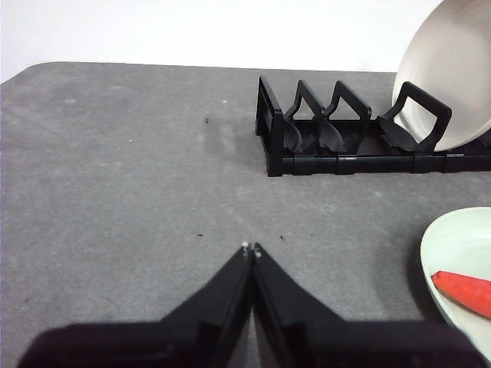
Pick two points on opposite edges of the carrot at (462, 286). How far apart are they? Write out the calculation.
Actual size ≈ 2.1 cm
Edge pixels: (459, 303), (465, 275)
Size in the image = √((465 − 459)² + (303 − 275)²) = 29 px
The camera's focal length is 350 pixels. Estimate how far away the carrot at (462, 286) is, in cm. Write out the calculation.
Distance from the camera = focal length × actual size / size in the image = 350 × 2.1 / 29 = 25.3 cm
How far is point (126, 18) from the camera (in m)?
0.677
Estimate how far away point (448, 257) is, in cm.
29.3
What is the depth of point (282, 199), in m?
0.364
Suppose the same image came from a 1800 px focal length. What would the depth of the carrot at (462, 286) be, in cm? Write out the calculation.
Distance from the camera = focal length × actual size / size in the image = 1800 × 2.1 / 29 = 130.3 cm
